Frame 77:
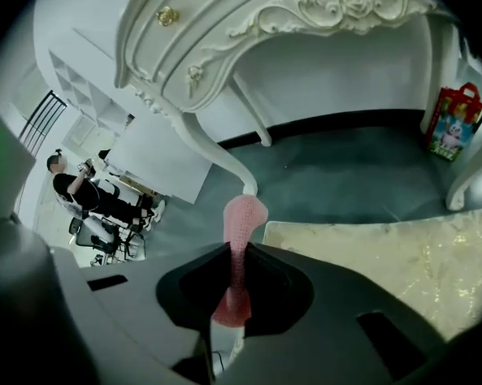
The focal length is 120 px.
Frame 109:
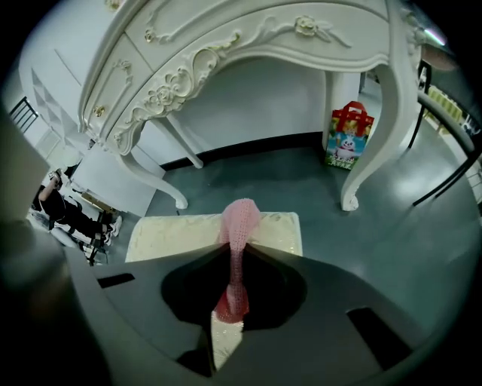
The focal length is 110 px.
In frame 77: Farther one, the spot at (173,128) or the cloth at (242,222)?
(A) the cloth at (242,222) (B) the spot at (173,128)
B

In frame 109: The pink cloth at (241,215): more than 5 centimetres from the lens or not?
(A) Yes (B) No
A

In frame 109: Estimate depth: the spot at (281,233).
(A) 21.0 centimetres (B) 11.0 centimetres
B

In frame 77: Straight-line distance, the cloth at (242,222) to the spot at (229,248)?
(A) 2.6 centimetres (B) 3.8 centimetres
A

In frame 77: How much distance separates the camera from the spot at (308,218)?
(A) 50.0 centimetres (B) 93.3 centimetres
A

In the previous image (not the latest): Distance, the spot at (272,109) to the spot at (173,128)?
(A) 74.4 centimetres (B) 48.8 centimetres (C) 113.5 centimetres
A

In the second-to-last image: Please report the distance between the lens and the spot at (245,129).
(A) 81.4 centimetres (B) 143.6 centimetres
A

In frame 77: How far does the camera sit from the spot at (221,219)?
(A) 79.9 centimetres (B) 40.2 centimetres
A

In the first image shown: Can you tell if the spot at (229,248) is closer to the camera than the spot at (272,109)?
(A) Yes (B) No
A

